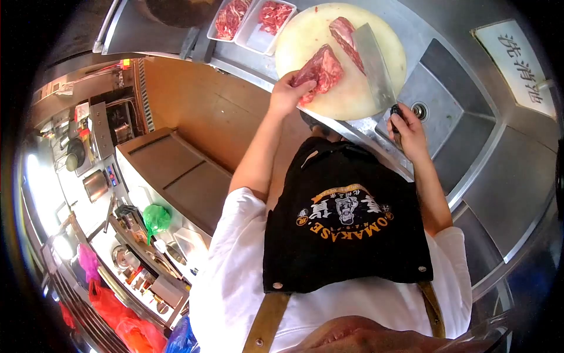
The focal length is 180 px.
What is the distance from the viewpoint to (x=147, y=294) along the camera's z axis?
172.0 centimetres

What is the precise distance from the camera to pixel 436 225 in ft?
1.016

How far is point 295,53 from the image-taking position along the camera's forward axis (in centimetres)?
43.9

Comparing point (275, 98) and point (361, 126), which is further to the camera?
point (361, 126)

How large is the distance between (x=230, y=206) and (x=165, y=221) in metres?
0.992

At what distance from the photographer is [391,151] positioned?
54.6 cm

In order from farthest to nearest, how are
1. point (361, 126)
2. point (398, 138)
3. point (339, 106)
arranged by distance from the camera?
1. point (361, 126)
2. point (339, 106)
3. point (398, 138)

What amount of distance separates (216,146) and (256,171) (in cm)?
151.4

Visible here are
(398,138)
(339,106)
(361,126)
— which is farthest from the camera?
(361,126)

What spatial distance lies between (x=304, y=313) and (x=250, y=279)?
3.12 inches

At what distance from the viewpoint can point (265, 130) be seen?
0.388 meters

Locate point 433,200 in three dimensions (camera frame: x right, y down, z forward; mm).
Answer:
(307, 47, 318)

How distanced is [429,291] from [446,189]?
846 mm

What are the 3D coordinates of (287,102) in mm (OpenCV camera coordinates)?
(-20, -173, 380)

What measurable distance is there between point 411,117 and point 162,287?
136.6 cm

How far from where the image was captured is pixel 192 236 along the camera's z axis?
103.3 cm

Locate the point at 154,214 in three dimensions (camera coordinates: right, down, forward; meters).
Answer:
(-0.948, 0.232, 0.913)

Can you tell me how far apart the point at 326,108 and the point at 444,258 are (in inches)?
18.98

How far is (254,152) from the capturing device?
1.289 feet

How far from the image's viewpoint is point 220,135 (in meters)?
1.652

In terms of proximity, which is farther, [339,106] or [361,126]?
[361,126]

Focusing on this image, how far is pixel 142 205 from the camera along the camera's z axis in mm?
1020

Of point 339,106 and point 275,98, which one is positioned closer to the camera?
point 275,98
